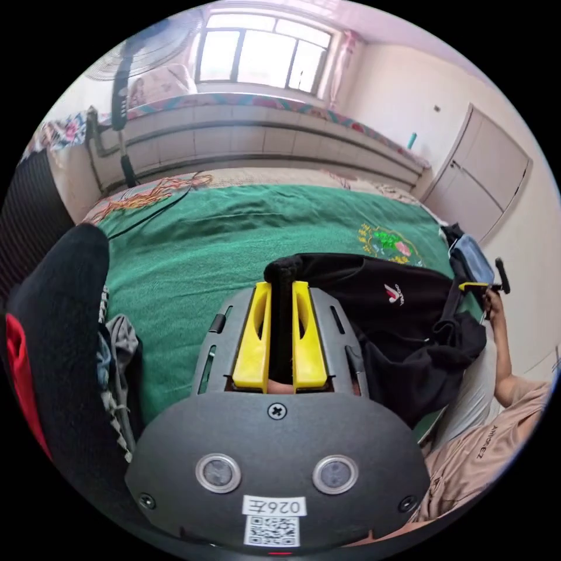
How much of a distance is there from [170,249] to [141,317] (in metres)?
0.185

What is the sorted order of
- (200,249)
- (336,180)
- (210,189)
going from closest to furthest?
(200,249) → (210,189) → (336,180)

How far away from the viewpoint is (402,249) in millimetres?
538

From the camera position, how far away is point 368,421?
0.041m

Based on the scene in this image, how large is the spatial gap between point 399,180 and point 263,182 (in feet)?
8.512

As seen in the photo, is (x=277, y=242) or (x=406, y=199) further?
(x=406, y=199)

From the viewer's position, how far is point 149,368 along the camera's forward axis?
20.9 cm

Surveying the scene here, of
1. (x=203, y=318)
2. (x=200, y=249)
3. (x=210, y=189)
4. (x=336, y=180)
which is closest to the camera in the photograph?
(x=203, y=318)

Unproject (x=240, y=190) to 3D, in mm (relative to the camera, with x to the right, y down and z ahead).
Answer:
(-145, -329, 508)

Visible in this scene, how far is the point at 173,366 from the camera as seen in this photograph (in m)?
0.224

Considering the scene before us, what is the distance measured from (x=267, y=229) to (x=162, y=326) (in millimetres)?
359

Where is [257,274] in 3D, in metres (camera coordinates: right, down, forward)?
(-0.053, -0.022, 0.351)

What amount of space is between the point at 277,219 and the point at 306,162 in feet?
4.126

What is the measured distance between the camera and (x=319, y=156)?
125.0cm

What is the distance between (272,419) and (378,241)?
0.632m

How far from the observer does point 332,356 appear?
71mm

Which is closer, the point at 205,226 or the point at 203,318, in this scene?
the point at 203,318

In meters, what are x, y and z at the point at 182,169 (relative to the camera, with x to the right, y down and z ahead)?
(-0.738, -0.853, 0.902)

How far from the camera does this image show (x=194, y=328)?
26.7 centimetres

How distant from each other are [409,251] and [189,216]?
797 mm

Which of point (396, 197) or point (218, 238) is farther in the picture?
point (396, 197)

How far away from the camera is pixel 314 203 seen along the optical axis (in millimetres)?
548

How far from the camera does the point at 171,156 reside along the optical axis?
79.0cm
